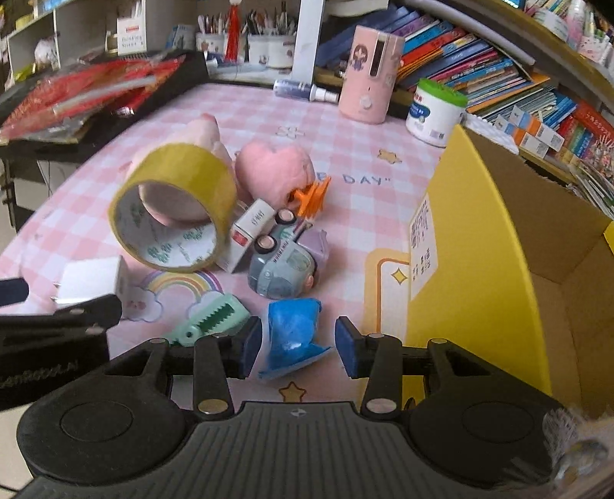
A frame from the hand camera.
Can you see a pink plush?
Yes.
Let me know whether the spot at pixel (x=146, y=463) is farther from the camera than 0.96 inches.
Yes.
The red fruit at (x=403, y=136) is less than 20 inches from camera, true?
I can't spot any red fruit.
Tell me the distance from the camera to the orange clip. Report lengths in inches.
Roughly 9.0 inches.
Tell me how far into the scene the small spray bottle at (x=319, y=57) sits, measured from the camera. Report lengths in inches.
This image doesn't seem to have a small spray bottle in it.
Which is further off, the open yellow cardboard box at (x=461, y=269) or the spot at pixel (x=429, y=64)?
The more distant is the spot at pixel (x=429, y=64).
